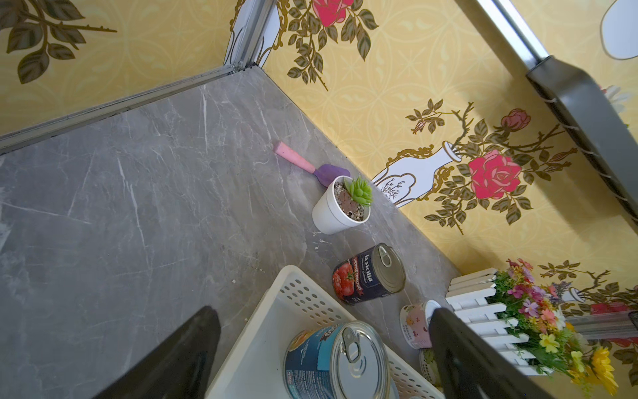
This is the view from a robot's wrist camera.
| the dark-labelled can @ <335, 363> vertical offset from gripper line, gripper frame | down: 16.2cm |
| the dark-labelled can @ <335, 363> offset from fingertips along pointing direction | 6.8cm |
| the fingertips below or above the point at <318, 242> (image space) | below |
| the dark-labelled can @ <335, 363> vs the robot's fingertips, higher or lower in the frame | lower |
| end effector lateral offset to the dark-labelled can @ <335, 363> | right: 1.5cm |
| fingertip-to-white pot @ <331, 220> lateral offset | right: 2.0cm |
